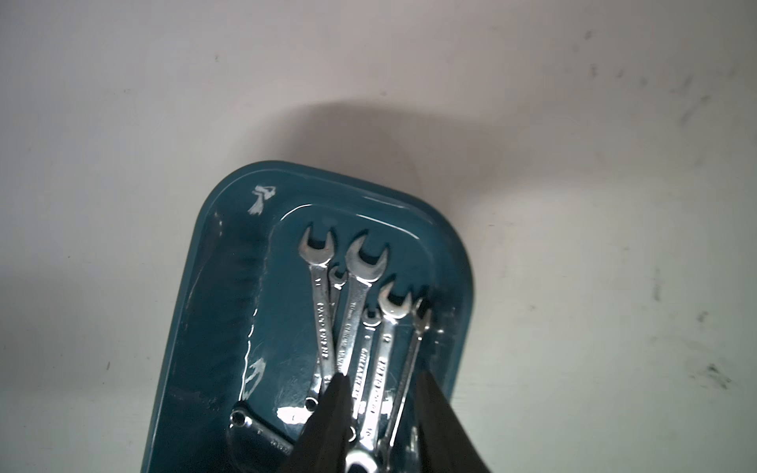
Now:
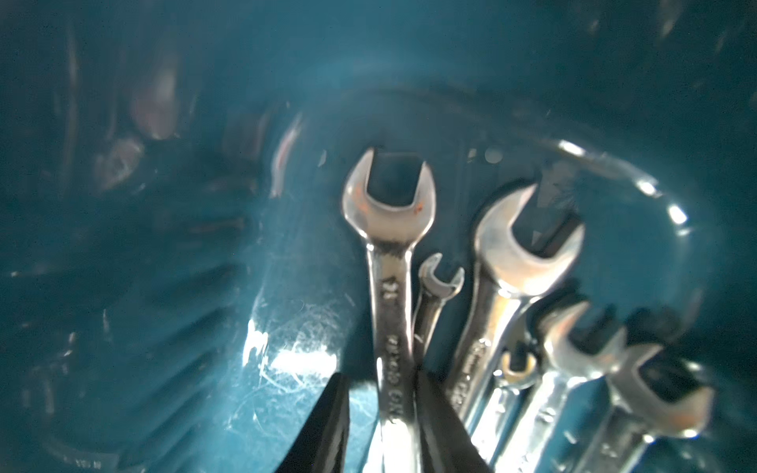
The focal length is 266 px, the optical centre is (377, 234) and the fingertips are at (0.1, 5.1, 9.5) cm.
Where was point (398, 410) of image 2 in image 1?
[324, 338]
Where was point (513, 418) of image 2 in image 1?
[373, 342]
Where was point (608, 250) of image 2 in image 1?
[406, 261]
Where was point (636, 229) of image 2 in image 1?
[414, 250]
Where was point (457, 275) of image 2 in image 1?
[340, 274]
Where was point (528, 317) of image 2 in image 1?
[374, 293]
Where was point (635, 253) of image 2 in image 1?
[413, 260]
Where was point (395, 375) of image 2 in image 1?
[322, 322]
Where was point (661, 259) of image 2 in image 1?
[424, 262]
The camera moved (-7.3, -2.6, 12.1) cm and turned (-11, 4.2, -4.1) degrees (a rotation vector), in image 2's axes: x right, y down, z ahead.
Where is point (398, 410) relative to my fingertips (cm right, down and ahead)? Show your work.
Match in image 1: (324, 338)
Lens distortion: small
Without the rotation = (324, 338) rotated by (11, -4.2, 4.1) degrees = (301, 279)
Shift in y = 279 - 410 = -131 px
Pixels from centre = 279 - 234 = 45 px
Depth = (focal length * move down - pixels from centre * move ahead) / shift = (266 * (-2.6) - 45 * 12.1) / (-131) = (-691.6 - 544.5) / (-131) = -1236.1 / (-131) = 9.4 cm
Right of the camera ~ 0.7 cm
Down from the camera ~ 5.8 cm
From the fingertips = (right, down, depth) - fingertips = (0.7, 5.8, 9.4) - (0.1, 5.1, 9.5) = (0.6, 0.7, -0.1) cm
Is that point where the fingertips would close? yes
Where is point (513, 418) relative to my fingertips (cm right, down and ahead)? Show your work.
Match in image 1: (373, 342)
Lens distortion: small
Without the rotation = (373, 342) rotated by (11, -4.2, 4.1) degrees = (349, 285)
Shift in x = 349 - 513 = -164 px
Pixels from centre = 349 - 377 = -28 px
Depth = (focal length * move right - pixels from centre * move ahead) / shift = (266 * (-7.3) - (-28) * 12.1) / (-164) = (-1941.8 - (-338.8)) / (-164) = -1603 / (-164) = 9.8 cm
Right of the camera ~ 5.0 cm
Down from the camera ~ 6.3 cm
From the fingertips = (right, down, depth) - fingertips = (5.0, 6.3, 9.8) - (0.1, 5.1, 9.5) = (4.9, 1.2, 0.3) cm
Is that point where the fingertips would close? maybe
